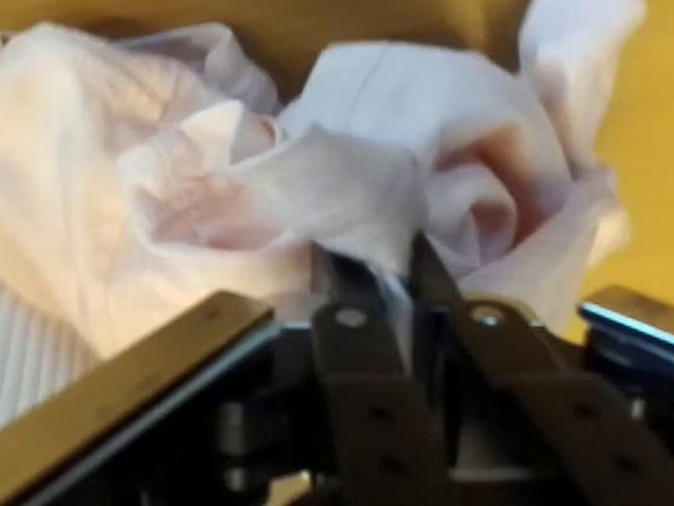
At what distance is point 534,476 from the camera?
0.10m

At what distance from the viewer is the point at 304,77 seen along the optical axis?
28.6 centimetres

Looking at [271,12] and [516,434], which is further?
[271,12]

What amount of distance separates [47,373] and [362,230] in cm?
14.9

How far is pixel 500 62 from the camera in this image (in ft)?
0.95

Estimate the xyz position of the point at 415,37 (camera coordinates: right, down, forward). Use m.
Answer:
(0.025, -0.070, 0.279)

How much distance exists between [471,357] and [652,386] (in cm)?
2.6

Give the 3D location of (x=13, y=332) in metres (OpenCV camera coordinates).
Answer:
(-0.100, 0.025, 0.257)

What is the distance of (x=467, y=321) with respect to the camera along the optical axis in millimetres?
132

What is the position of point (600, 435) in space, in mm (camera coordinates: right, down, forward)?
(28, 19, 98)

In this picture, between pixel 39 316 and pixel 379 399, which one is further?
pixel 39 316

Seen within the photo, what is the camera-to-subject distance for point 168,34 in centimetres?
26.1

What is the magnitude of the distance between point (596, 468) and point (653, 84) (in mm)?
236

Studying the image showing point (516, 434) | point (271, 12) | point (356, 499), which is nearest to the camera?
point (356, 499)

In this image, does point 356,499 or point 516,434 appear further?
point 516,434

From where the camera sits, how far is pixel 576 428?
0.324ft

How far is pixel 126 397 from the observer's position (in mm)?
105

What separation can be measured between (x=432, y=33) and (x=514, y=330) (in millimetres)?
170

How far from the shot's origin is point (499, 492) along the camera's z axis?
0.322 feet

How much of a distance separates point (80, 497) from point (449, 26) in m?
0.22

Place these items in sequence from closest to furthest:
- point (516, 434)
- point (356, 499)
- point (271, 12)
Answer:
1. point (356, 499)
2. point (516, 434)
3. point (271, 12)

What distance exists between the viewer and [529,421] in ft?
0.34

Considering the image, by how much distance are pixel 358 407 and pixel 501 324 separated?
38mm
